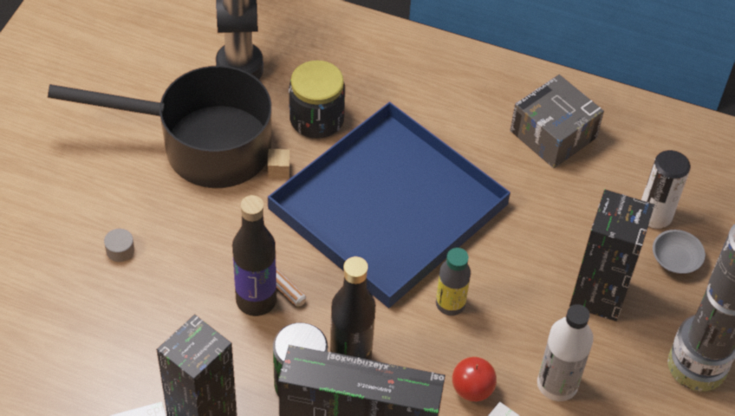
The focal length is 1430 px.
distance from camera to the box at (556, 120)	2.21 m
nearer of the jar at (316, 99) and the spot at pixel (15, 2)	the jar at (316, 99)
farther item, the bottle at (453, 282) vs the spot at pixel (424, 383)	the bottle at (453, 282)
camera depth of the spot at pixel (454, 204)	2.19 m
measured distance the bottle at (453, 282) to the jar at (316, 99)	0.38 m
distance between the spot at pixel (302, 101) and the box at (556, 120)	0.39 m
the spot at pixel (302, 101) z-depth	2.19 m
the spot at pixel (309, 344) observed depth	1.90 m
